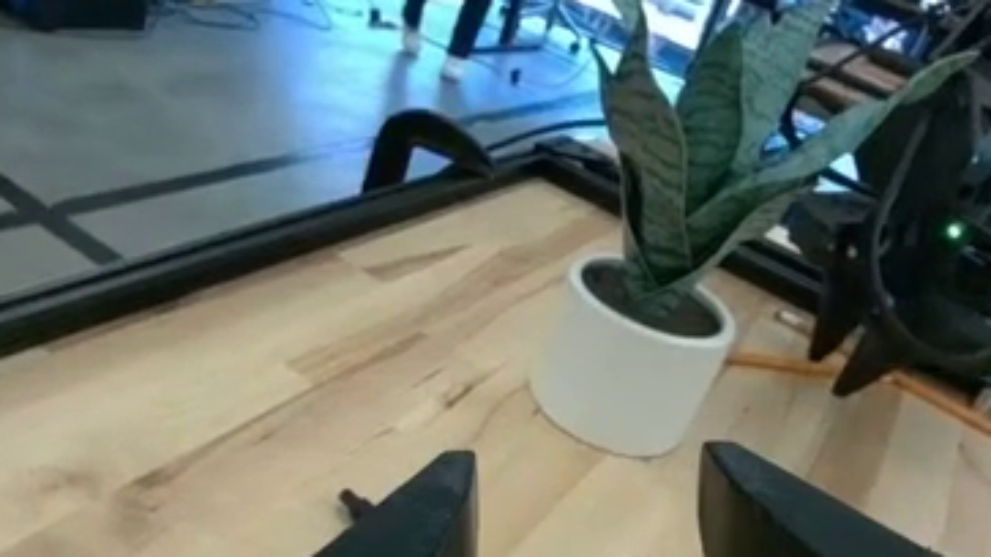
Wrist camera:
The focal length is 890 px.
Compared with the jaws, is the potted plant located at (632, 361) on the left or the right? Right
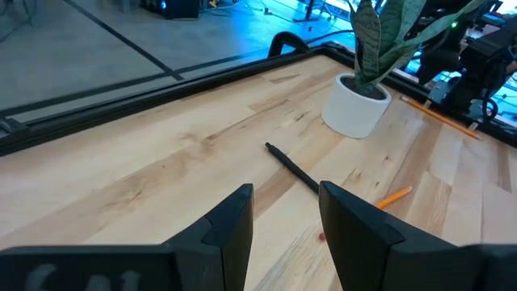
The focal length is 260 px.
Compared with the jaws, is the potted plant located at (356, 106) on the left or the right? Right
